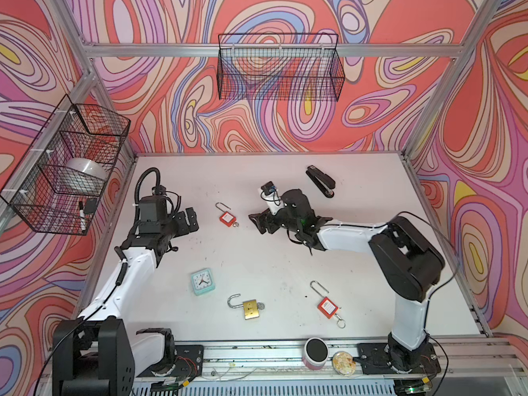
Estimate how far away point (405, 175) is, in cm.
117.9
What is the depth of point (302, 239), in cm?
73.9
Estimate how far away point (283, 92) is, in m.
1.083
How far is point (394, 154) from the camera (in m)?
1.271
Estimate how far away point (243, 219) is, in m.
1.026
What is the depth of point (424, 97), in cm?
109.8
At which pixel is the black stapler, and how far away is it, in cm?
(326, 184), 108.1 cm
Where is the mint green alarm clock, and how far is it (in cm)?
(203, 283), 85.5 cm
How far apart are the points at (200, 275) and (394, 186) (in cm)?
79.9
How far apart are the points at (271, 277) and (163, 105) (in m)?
0.736
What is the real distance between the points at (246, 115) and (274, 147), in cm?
20.1
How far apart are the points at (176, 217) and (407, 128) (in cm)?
100.4
